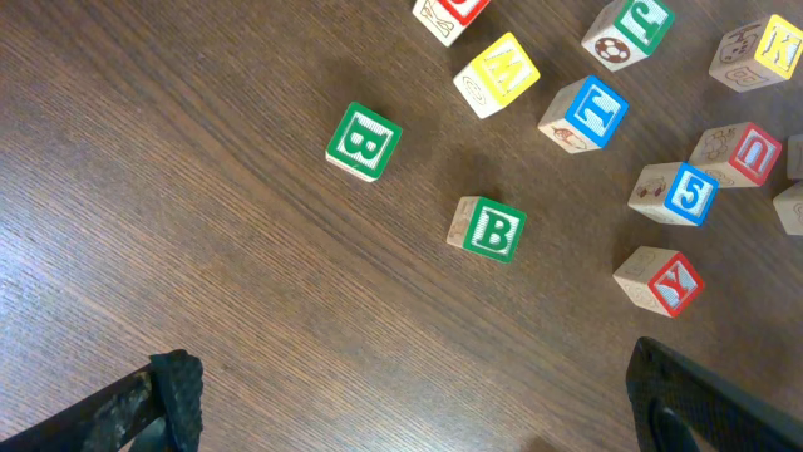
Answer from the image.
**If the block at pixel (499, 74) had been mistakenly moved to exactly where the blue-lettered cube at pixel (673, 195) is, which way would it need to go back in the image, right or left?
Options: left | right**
left

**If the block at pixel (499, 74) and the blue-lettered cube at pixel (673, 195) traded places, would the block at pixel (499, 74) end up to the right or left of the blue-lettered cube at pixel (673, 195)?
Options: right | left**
right

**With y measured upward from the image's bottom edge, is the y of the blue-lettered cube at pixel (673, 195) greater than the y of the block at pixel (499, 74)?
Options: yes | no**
no

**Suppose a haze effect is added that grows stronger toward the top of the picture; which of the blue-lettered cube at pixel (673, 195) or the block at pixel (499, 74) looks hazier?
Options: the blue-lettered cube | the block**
the block

